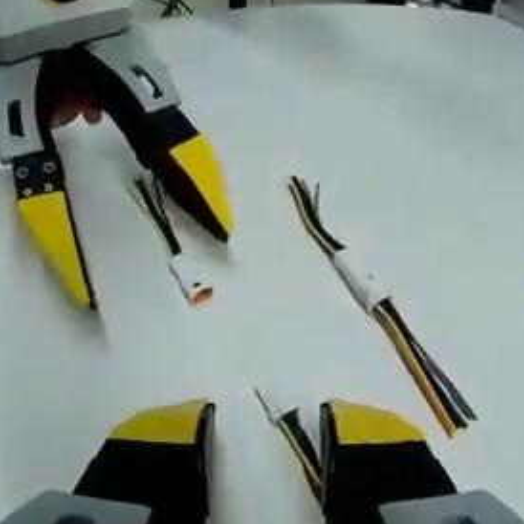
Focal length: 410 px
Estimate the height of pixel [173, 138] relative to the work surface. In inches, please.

2.0 in

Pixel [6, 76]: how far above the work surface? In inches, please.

3.4 in

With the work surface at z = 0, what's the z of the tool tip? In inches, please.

0.7 in

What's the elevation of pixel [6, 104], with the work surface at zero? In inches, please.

3.0 in

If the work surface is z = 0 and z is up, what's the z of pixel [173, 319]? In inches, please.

0.0 in

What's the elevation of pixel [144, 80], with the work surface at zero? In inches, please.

2.7 in

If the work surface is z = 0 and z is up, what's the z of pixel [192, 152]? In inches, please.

1.7 in

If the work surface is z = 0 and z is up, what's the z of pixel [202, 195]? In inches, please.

1.3 in

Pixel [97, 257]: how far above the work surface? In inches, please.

0.0 in

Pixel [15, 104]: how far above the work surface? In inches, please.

3.0 in

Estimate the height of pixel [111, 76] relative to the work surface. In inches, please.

2.8 in

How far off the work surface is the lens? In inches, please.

5.7 in

